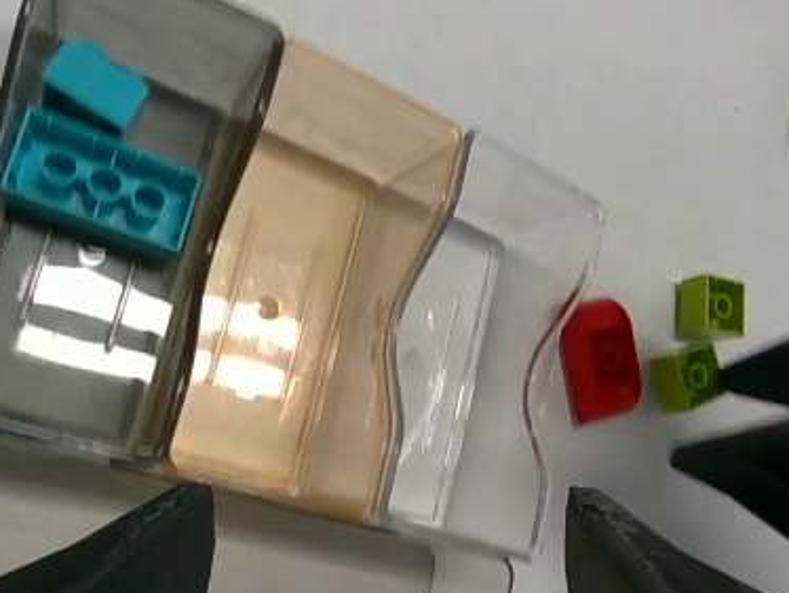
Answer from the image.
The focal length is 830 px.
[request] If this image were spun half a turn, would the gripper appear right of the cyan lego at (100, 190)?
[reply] No.
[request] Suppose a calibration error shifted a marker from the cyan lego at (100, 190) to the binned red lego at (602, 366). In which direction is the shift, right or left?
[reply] Right.
